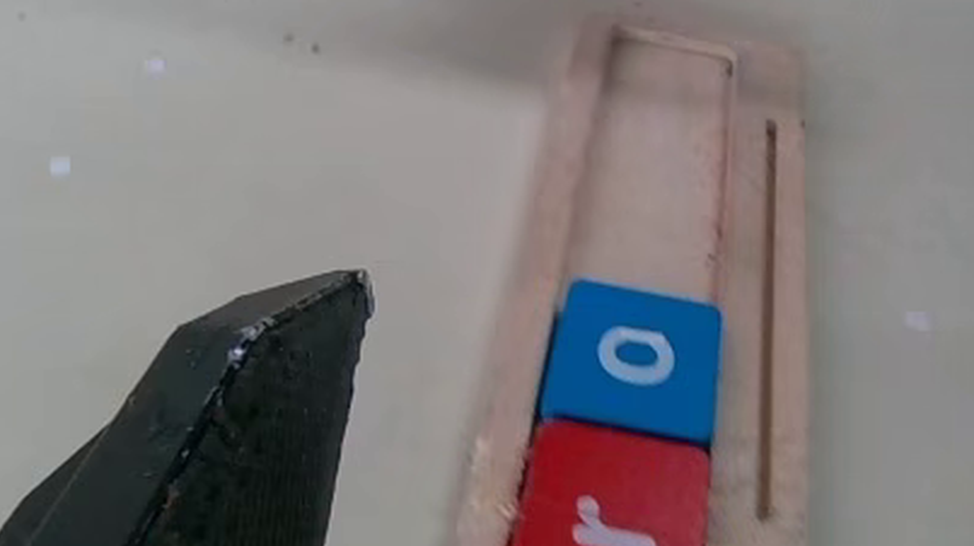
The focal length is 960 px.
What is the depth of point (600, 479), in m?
0.162
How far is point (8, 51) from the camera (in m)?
0.211
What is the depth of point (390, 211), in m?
0.198
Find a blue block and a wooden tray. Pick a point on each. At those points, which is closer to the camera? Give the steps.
Blue block: at (636, 353), depth ~ 17.9 cm
Wooden tray: at (673, 138), depth ~ 22.4 cm
Depths: 17.9 < 22.4
Closer to the camera: blue block
